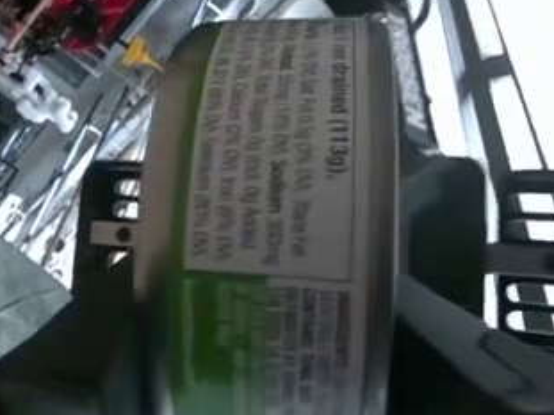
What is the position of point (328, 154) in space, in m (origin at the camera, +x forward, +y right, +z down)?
(0.078, 0.007, -0.007)

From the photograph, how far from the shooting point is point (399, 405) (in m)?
0.081

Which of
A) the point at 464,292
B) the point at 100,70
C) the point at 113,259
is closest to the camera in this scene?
the point at 464,292

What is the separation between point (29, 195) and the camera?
14.402 feet

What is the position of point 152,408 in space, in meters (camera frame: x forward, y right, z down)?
(0.085, -0.018, 0.030)

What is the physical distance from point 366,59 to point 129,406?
5.9cm

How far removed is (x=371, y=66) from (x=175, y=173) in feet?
0.108

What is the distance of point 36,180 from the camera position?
14.410 feet

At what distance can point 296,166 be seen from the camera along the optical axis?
0.254 ft

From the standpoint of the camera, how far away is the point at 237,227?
7.6cm

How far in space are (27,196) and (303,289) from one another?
4.756m

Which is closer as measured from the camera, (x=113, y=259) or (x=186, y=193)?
(x=186, y=193)

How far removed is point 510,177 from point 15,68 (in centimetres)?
388.7

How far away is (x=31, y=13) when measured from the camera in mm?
3789

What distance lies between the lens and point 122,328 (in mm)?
70

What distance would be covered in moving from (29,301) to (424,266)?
1.209 metres

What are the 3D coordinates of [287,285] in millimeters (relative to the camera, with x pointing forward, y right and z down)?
(75, 1, 10)

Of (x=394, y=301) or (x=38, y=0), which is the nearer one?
(x=394, y=301)

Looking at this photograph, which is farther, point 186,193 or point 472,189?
point 472,189

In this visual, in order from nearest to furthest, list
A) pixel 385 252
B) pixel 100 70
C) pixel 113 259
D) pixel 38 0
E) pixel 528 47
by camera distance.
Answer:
pixel 385 252
pixel 113 259
pixel 528 47
pixel 38 0
pixel 100 70

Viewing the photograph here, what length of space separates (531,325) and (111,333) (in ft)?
0.522

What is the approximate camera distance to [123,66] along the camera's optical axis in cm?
494.3

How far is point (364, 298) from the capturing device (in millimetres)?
75
